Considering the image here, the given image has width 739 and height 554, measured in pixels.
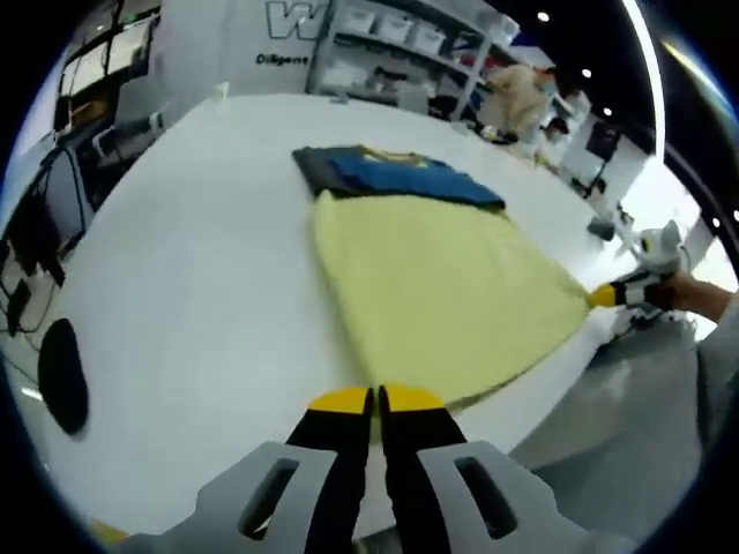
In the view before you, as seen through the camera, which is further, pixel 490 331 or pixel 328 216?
pixel 328 216

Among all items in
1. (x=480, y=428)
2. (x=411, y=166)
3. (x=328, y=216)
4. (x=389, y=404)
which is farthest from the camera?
(x=411, y=166)

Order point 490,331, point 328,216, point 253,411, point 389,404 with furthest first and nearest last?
point 328,216, point 490,331, point 253,411, point 389,404

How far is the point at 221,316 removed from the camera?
160 mm

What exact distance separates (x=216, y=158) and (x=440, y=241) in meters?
0.37

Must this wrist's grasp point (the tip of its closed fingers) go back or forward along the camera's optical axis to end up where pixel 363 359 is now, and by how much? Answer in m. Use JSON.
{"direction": "forward", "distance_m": 0.044}

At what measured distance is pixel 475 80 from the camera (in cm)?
181.3

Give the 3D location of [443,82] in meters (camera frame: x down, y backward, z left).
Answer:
(-2.499, -2.321, -0.881)

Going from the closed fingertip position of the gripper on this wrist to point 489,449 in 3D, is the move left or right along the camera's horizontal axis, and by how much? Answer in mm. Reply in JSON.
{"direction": "right", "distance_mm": 37}

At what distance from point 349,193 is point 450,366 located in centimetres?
23.2

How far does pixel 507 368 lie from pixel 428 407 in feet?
0.49

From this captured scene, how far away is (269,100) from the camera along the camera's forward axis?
0.64 meters

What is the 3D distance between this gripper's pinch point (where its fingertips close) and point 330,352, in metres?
0.05

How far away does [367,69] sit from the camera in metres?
2.00

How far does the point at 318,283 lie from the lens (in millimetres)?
205

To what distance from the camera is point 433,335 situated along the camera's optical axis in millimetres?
189

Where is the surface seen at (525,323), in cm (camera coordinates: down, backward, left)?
(5.2, -23.7, -17.0)

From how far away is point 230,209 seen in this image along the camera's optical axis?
0.24 m

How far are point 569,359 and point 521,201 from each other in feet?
1.49

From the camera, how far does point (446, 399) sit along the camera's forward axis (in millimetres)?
157

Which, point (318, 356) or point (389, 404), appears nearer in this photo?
point (389, 404)

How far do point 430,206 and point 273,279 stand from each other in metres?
0.24

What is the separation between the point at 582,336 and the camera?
0.854 ft

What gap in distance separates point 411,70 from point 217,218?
10.208ft

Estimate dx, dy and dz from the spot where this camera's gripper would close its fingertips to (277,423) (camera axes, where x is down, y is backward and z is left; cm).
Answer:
(4.1, -0.2, 5.9)

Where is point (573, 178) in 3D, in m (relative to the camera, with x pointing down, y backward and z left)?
(-0.937, -1.610, -1.871)

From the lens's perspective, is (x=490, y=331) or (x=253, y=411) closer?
(x=253, y=411)
